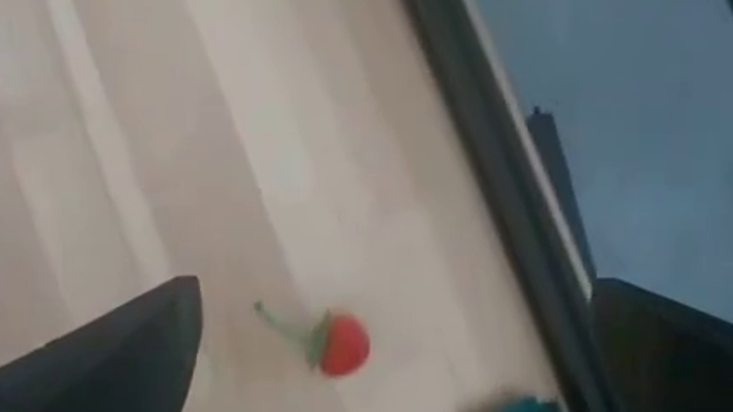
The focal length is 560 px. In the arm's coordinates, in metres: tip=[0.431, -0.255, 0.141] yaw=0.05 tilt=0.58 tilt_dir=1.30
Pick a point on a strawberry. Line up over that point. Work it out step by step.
Strawberry: at (337, 342)
Going straight down, the gripper lands at: (290, 324)
Error right in the image: about 0.019 m
Error up in the image: about -0.008 m
Image right, in the arm's axes = (cos(yaw), sin(yaw)) = (cos(0.05), sin(0.05)) = (0.999, 0.050)
Image up, in the arm's axes = (-sin(yaw), cos(yaw)) = (-0.050, 0.999)
Move = error right * image right + error up * image up = 0.019 * (0.999, 0.050) + (-0.008) * (-0.050, 0.999) = (0.019, -0.007) m
New position = tip + move = (0.431, -0.255) + (0.019, -0.007) = (0.450, -0.262) m
Length of the move = sqrt(0.019^2 + (-0.007)^2) = 0.02025 m
Lined up before moving (within 0.02 m)? 0.02025 >= 0.02, so no
